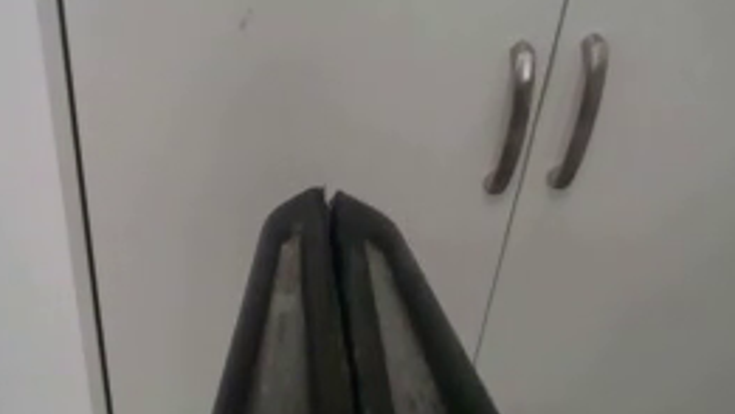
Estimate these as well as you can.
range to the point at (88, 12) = 39.3 cm.
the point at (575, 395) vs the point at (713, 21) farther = The point at (575, 395).
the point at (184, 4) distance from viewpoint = 40.3 cm.
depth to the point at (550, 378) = 63.8 cm.
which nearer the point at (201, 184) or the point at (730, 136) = The point at (201, 184).
